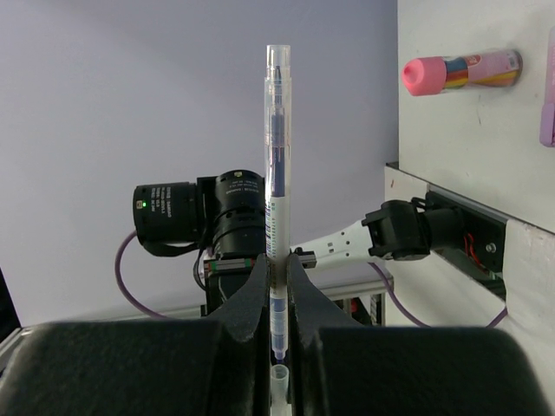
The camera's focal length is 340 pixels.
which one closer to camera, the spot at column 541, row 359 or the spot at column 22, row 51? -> the spot at column 541, row 359
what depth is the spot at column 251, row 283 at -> 10.7 cm
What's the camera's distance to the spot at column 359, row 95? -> 73.9 cm
